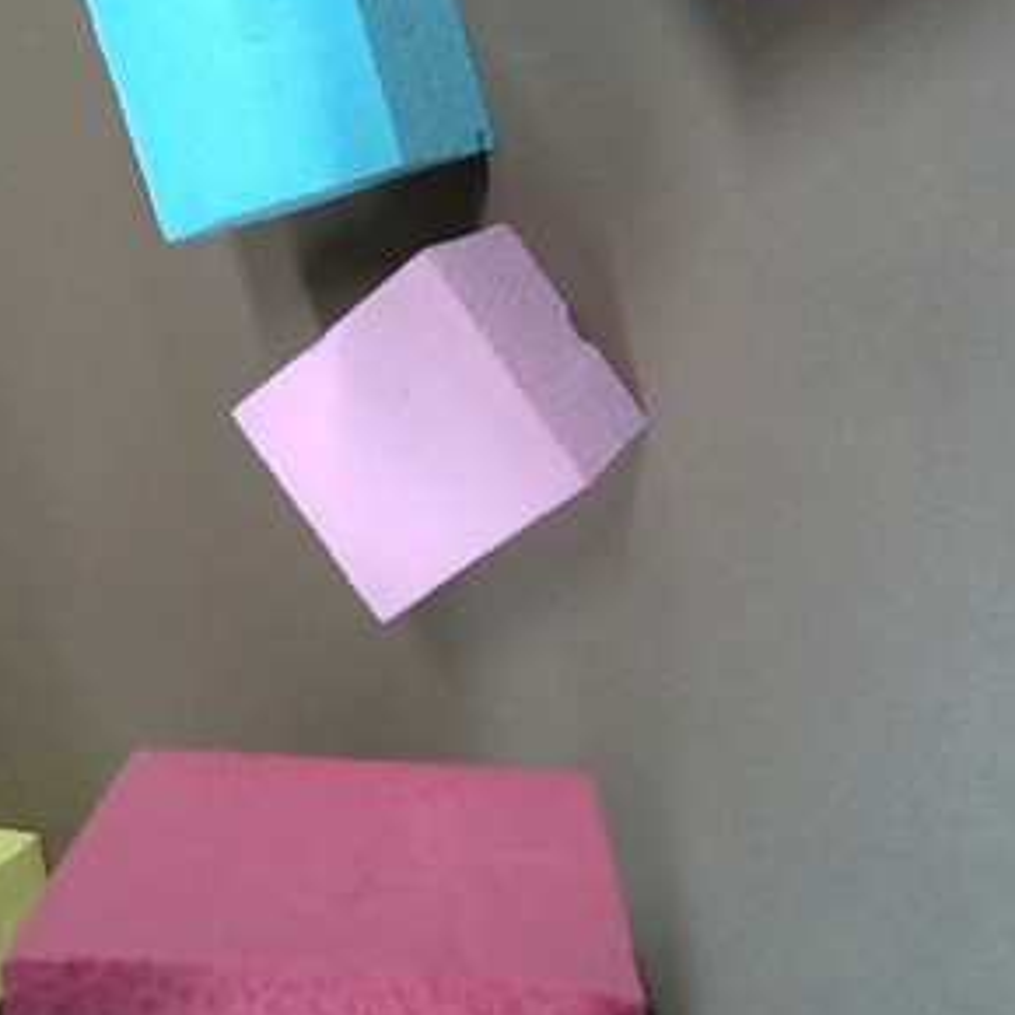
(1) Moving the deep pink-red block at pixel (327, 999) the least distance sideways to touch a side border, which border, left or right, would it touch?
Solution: left
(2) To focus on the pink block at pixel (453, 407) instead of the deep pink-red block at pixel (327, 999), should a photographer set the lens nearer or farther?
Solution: farther
